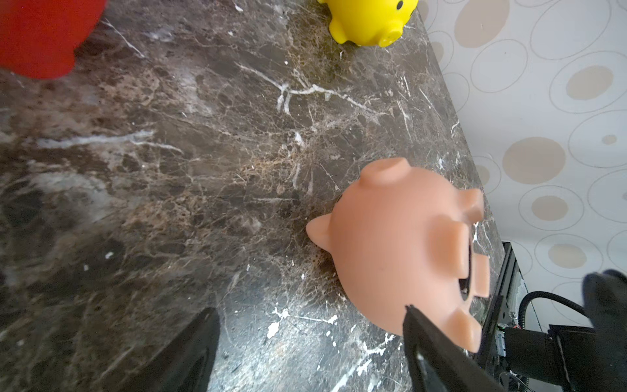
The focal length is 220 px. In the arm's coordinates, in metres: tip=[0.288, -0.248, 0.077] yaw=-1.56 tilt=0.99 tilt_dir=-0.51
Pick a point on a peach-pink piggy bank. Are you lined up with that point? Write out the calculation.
Peach-pink piggy bank: pixel (395, 236)
Going straight down, the gripper lands at: (248, 306)
Error right in the image ~ 0.049 m
Error up in the image ~ 0.037 m
Image right, in the arm's axes = (cos(yaw), sin(yaw)) = (cos(-1.56), sin(-1.56)) = (0.011, -1.000)
Image up, in the arm's axes = (-sin(yaw), cos(yaw)) = (1.000, 0.011)
Move = error right * image right + error up * image up = 0.049 * (0.011, -1.000) + 0.037 * (1.000, 0.011) = (0.038, -0.049) m
Target = tip + move = (0.288, -0.248) + (0.038, -0.049) = (0.326, -0.297) m
Distance to move = sqrt(0.038**2 + (-0.049)**2) = 0.062 m
Lined up (within 0.02 m)? 0.062 >= 0.02, so no
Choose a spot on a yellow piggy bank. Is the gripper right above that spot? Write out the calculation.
Yellow piggy bank: pixel (366, 22)
Going straight down, the gripper lands at: (248, 306)
Error right in the image ~ 0.091 m
Error up in the image ~ 0.274 m
Image right, in the arm's axes = (cos(yaw), sin(yaw)) = (cos(-1.56), sin(-1.56)) = (0.011, -1.000)
Image up, in the arm's axes = (-sin(yaw), cos(yaw)) = (1.000, 0.011)
Move = error right * image right + error up * image up = 0.091 * (0.011, -1.000) + 0.274 * (1.000, 0.011) = (0.275, -0.088) m
Target = tip + move = (0.288, -0.248) + (0.275, -0.088) = (0.563, -0.336) m
Distance to move = sqrt(0.275**2 + (-0.088)**2) = 0.289 m
Lined up (within 0.02 m)? 0.289 >= 0.02, so no
